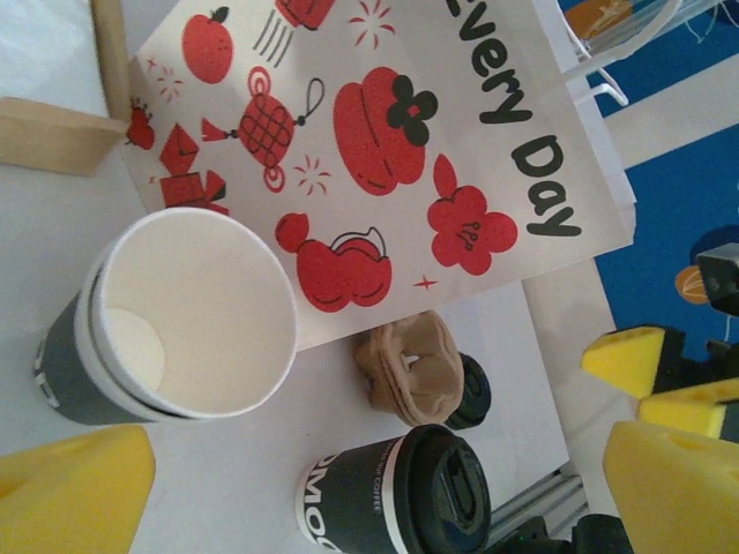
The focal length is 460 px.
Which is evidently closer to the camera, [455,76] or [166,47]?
[455,76]

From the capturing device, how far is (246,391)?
0.670 ft

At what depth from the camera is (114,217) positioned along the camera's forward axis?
11.54 inches

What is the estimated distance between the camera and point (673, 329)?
32.7 centimetres

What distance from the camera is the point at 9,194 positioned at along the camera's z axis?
0.25 m

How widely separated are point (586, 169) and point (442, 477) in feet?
0.63

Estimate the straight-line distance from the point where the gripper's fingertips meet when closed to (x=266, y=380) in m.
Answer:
0.12

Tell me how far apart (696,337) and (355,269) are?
0.71 metres

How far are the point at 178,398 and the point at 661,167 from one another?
838mm

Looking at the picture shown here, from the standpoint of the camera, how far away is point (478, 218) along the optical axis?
0.649 ft

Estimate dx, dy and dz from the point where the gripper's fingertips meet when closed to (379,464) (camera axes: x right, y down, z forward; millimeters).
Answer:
(4, 82, 187)

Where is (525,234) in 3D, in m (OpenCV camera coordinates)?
(0.065, -0.017, 0.189)

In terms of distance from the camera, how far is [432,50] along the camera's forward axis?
0.614 feet

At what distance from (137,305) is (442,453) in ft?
0.65

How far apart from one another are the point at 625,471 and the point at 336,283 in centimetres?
17.4

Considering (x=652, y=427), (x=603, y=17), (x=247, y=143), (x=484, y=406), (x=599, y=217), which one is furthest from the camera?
(x=603, y=17)

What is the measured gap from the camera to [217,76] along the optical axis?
25.1 cm

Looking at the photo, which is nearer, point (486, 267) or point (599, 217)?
point (599, 217)

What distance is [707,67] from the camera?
2.451 ft

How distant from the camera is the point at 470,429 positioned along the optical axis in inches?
21.45

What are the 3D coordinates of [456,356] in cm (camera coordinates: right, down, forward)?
(8.5, 7.8, 44.7)

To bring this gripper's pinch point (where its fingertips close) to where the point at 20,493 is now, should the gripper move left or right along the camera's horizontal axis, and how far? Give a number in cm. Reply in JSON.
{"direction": "left", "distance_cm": 5.2}

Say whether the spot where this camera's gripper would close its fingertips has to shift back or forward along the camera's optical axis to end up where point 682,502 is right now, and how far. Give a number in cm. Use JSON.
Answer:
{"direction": "back", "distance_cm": 2.2}

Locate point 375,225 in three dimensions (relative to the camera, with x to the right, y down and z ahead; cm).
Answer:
(0.3, -2.5, 22.4)

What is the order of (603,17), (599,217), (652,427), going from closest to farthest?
1. (652,427)
2. (599,217)
3. (603,17)

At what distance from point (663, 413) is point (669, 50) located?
0.81 meters

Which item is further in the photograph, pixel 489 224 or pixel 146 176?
pixel 146 176
